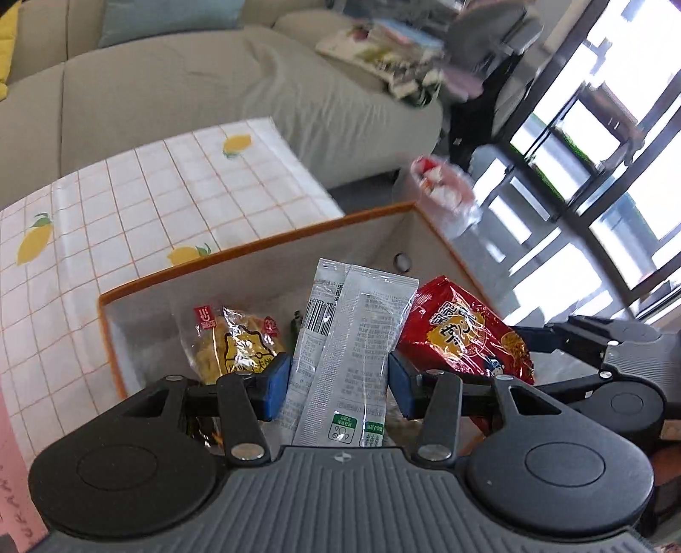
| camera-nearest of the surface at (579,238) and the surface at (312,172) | The surface at (312,172) |
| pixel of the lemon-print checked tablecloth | (149,187) |
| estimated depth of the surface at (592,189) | 1.39 metres |
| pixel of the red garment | Not found |
